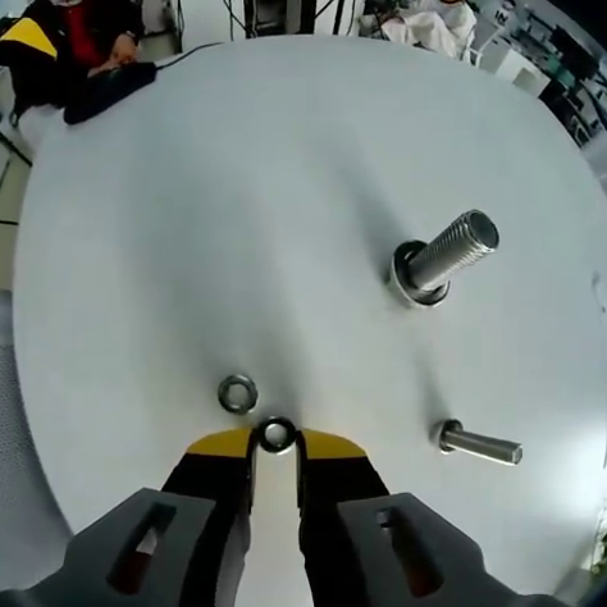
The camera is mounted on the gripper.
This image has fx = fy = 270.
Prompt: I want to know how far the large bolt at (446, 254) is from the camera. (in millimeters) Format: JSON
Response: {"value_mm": 91}

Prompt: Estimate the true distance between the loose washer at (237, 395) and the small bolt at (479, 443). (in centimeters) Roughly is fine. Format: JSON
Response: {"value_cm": 12}

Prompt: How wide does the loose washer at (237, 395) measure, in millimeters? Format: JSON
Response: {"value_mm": 20}

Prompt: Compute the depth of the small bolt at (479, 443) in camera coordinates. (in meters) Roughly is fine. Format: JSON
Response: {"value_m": 0.09}

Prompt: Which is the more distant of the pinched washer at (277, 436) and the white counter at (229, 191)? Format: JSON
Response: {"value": "white counter"}

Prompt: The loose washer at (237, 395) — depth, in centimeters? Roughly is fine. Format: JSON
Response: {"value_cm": 13}

